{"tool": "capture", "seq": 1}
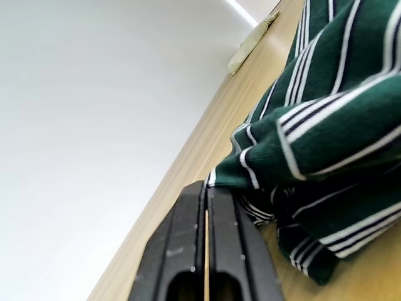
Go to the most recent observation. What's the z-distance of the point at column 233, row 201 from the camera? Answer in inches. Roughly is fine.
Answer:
Approx. 3 inches.
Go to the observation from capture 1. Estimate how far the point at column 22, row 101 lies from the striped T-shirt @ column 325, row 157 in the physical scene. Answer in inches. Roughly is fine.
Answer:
Approx. 29 inches.
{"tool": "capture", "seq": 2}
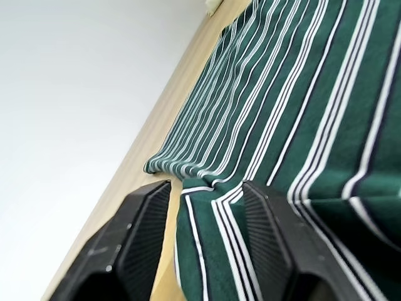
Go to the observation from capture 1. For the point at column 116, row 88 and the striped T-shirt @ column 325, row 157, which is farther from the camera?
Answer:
The point at column 116, row 88.
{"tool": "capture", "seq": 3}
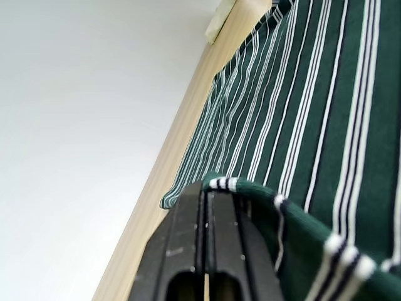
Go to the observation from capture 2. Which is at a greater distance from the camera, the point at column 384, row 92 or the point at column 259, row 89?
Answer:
The point at column 259, row 89.
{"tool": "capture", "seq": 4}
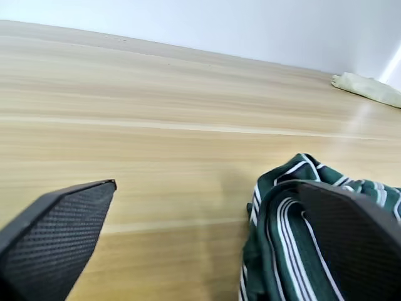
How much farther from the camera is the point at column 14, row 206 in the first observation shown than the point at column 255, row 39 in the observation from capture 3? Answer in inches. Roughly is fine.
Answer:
8 inches.
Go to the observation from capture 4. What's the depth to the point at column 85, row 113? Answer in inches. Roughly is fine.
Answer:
Approx. 9 inches.
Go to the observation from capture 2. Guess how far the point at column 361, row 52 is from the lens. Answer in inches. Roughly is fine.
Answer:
Approx. 5 inches.
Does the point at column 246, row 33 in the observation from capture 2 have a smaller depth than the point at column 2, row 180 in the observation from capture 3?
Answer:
Yes.
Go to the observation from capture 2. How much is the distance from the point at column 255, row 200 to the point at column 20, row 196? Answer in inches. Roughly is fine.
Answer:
Approx. 24 inches.
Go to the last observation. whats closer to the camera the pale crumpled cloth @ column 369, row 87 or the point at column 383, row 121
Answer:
The point at column 383, row 121.
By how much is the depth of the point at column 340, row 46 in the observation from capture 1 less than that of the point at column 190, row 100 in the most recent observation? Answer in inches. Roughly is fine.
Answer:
9 inches.
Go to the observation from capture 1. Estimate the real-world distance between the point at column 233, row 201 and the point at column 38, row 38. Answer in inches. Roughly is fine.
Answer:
Approx. 32 inches.
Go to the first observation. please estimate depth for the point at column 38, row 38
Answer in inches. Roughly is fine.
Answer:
Approx. 22 inches.
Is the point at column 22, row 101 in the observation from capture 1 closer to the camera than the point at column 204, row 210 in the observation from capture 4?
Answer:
No.
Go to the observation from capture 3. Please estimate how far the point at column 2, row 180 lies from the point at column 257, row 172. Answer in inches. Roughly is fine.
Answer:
Approx. 25 inches.
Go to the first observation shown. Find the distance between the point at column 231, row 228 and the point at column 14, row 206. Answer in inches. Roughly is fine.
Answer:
Approx. 26 inches.
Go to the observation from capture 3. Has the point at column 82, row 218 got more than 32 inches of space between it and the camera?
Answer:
No.
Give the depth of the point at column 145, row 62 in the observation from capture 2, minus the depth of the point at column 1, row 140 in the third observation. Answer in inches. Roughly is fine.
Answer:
7 inches.
